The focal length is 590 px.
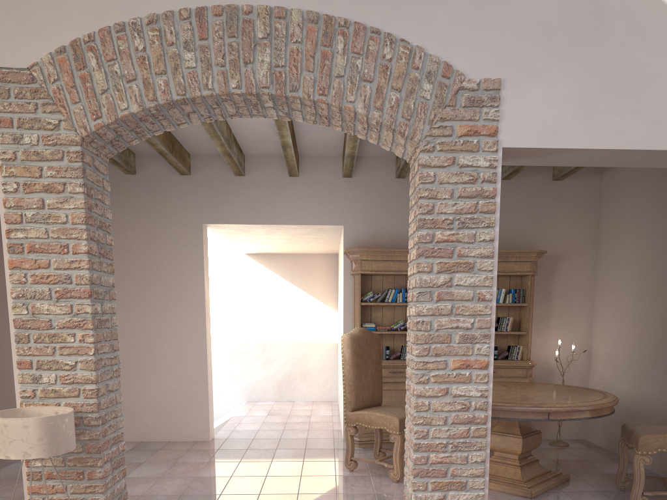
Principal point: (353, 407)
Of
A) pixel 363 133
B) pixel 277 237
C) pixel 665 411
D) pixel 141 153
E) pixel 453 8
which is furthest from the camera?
pixel 277 237

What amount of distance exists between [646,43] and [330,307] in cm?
621

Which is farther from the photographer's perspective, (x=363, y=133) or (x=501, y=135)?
(x=363, y=133)

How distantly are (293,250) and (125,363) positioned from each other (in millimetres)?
3227

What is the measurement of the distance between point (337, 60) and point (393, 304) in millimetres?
3002

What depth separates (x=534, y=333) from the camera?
627 centimetres

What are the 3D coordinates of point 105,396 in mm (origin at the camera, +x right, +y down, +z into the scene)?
(-1434, -67, 3409)

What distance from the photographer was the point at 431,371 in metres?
3.35

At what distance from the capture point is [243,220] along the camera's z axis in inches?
235

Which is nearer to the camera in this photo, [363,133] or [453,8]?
[453,8]

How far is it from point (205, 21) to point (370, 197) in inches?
123

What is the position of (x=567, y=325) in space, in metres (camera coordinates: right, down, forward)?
(2.28, -0.88, 6.27)

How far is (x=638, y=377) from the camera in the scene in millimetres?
5362

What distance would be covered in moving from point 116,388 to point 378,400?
2.37 meters

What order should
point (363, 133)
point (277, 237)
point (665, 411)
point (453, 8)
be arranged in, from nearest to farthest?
1. point (453, 8)
2. point (363, 133)
3. point (665, 411)
4. point (277, 237)

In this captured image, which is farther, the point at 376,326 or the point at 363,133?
the point at 376,326

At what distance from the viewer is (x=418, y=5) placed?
305 cm

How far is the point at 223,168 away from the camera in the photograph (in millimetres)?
5876

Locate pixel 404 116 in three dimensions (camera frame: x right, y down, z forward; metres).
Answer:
(0.27, -1.54, 3.12)

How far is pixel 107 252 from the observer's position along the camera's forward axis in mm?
3439

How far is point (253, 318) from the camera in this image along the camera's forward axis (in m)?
9.00

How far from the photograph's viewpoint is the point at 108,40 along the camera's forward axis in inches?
118

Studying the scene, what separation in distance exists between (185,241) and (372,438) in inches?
108
